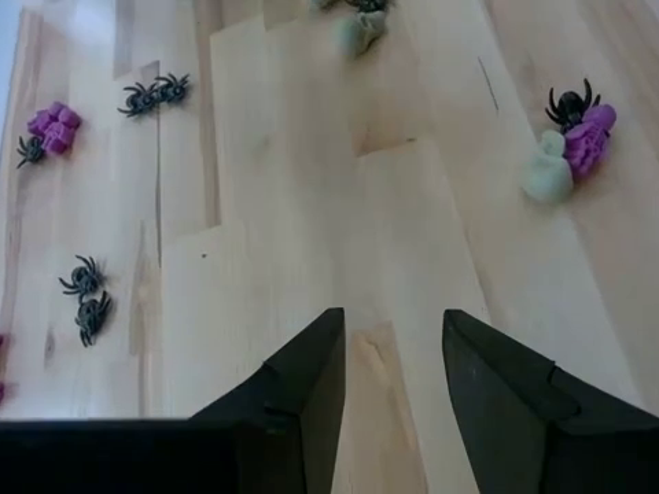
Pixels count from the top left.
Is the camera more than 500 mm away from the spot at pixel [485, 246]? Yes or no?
No.
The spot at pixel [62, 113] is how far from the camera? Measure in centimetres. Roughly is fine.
About 34 cm.
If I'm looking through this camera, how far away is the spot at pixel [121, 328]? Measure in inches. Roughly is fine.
About 10 in.
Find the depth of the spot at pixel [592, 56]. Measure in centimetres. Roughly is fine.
About 21 cm.
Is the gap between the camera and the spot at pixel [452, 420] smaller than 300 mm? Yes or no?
Yes.
